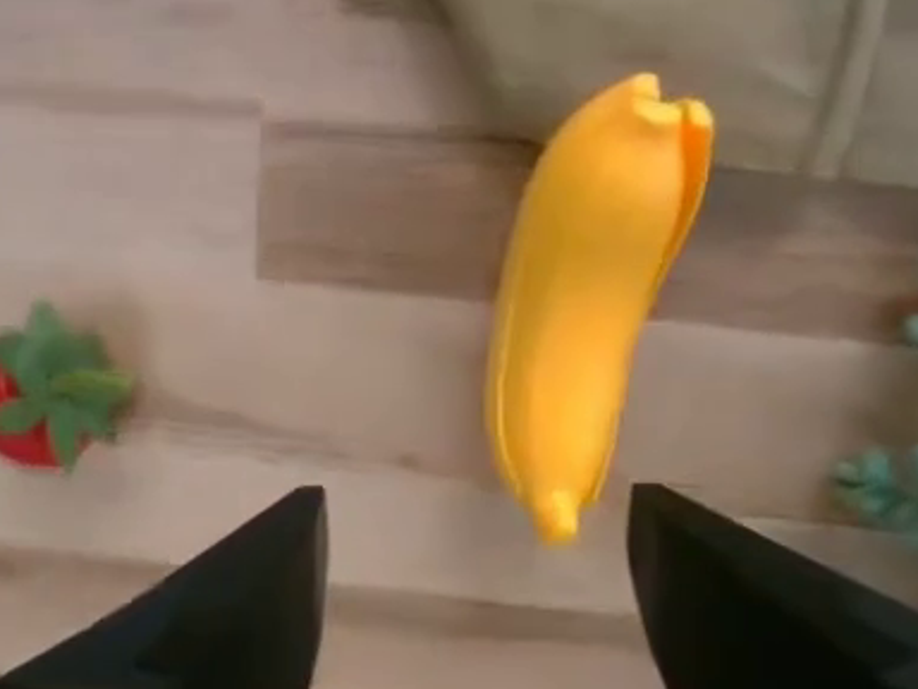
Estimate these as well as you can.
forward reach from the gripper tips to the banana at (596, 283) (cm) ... 5.9
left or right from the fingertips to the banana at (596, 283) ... right
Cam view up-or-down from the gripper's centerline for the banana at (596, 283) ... up
